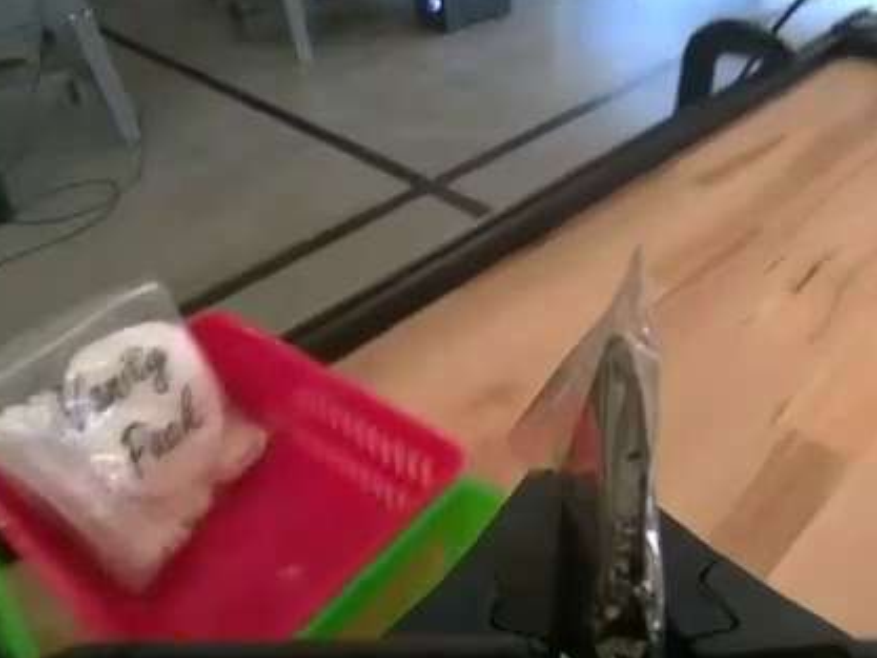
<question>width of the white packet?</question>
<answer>around 0.091 meters</answer>
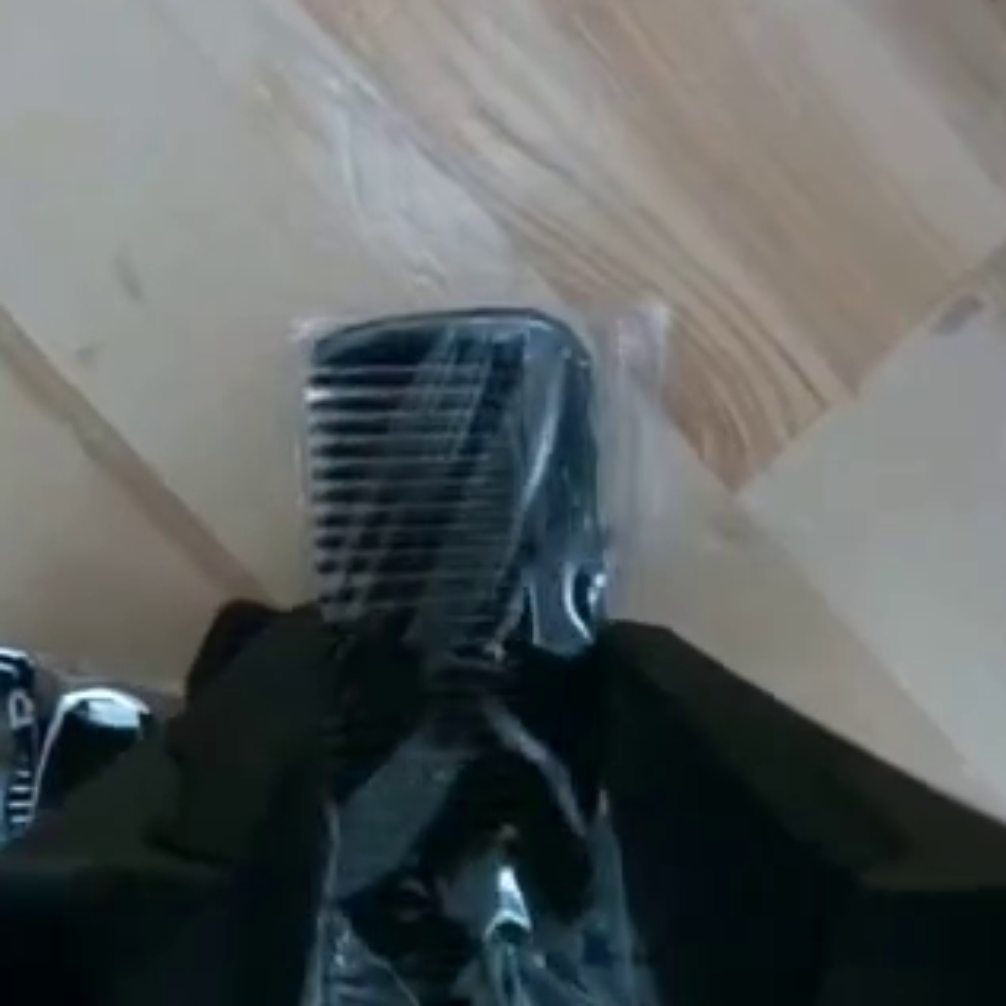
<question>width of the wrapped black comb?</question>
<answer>around 0.026 meters</answer>
